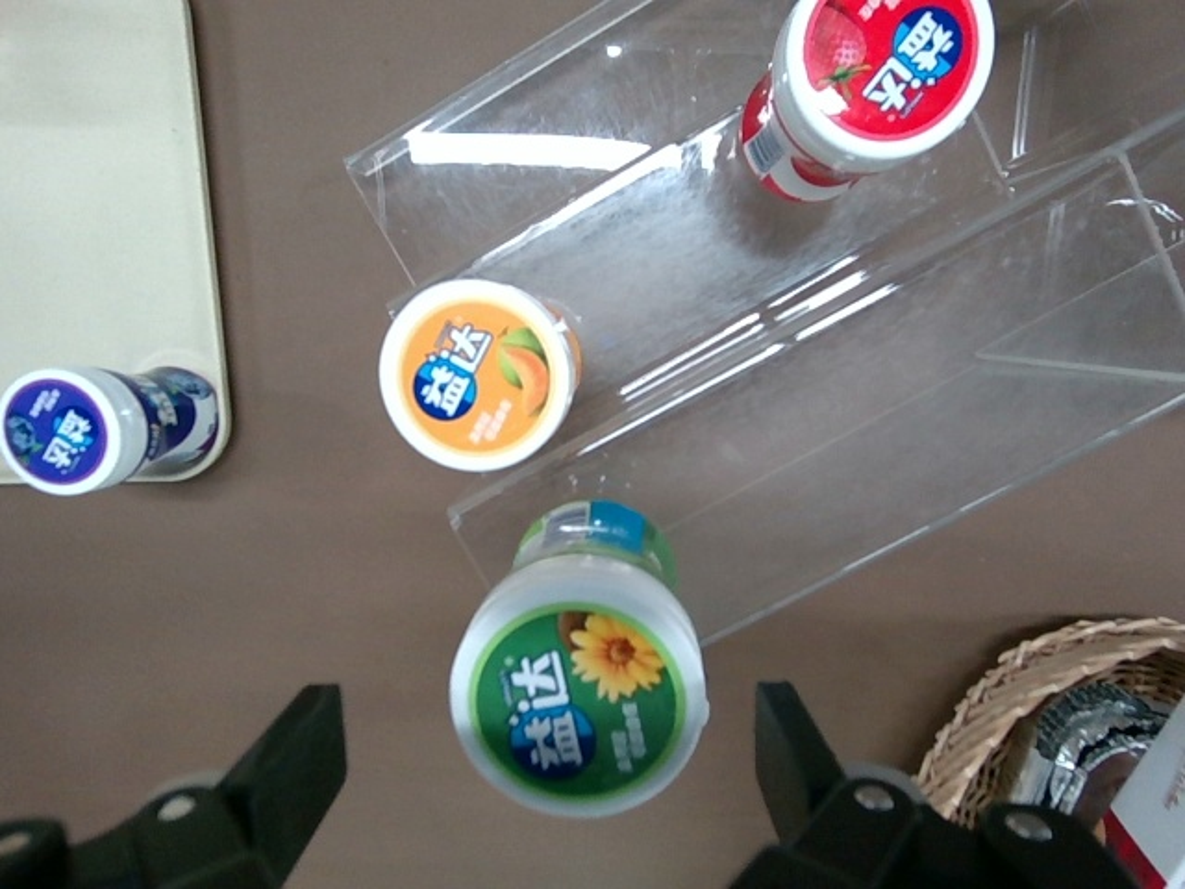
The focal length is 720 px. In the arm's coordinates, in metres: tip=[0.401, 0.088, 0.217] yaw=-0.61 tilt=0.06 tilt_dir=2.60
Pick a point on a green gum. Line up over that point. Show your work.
Green gum: at (576, 689)
Spot straight below the gripper: (555, 690)
Error right in the picture ≈ 0.006 m
Error up in the picture ≈ 0.004 m
Picture right, in the arm's axes = (cos(yaw), sin(yaw)) = (cos(-0.61), sin(-0.61)) = (0.820, -0.573)
Picture up, in the arm's axes = (-sin(yaw), cos(yaw)) = (0.573, 0.820)
Move = error right * picture right + error up * picture up = 0.006 * (0.820, -0.573) + 0.004 * (0.573, 0.820) = (0.007, 0.000) m
Goal = tip + move = (0.401, 0.088) + (0.007, 0.000) = (0.408, 0.088) m
Distance to move = sqrt(0.007^2 + 0.000^2) = 0.007 m
Lined up already (within 0.02 m)? 0.007 < 0.02, so yes
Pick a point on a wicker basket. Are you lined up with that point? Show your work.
Wicker basket: at (1013, 697)
Spot straight below the gripper: (555, 690)
Error right in the picture ≈ 0.190 m
Error up in the picture ≈ -0.093 m
Picture right, in the arm's axes = (cos(yaw), sin(yaw)) = (cos(-0.61), sin(-0.61)) = (0.820, -0.573)
Picture up, in the arm's axes = (-sin(yaw), cos(yaw)) = (0.573, 0.820)
Move = error right * picture right + error up * picture up = 0.190 * (0.820, -0.573) + (-0.093) * (0.573, 0.820) = (0.103, -0.185) m
Goal = tip + move = (0.401, 0.088) + (0.103, -0.185) = (0.504, -0.097) m
Distance to move = sqrt(0.103^2 + (-0.185)^2) = 0.212 m
Lined up (within 0.02 m)? 0.212 >= 0.02, so no
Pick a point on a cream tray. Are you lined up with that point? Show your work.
Cream tray: at (102, 184)
Spot straight below the gripper: (555, 690)
Error right in the picture ≈ -0.258 m
Error up in the picture ≈ 0.165 m
Picture right, in the arm's axes = (cos(yaw), sin(yaw)) = (cos(-0.61), sin(-0.61)) = (0.820, -0.573)
Picture up, in the arm's axes = (-sin(yaw), cos(yaw)) = (0.573, 0.820)
Move = error right * picture right + error up * picture up = -0.258 * (0.820, -0.573) + 0.165 * (0.573, 0.820) = (-0.117, 0.283) m
Goal = tip + move = (0.401, 0.088) + (-0.117, 0.283) = (0.284, 0.371) m
Distance to move = sqrt((-0.117)^2 + 0.283^2) = 0.306 m
Lined up (within 0.02 m)? 0.306 >= 0.02, so no
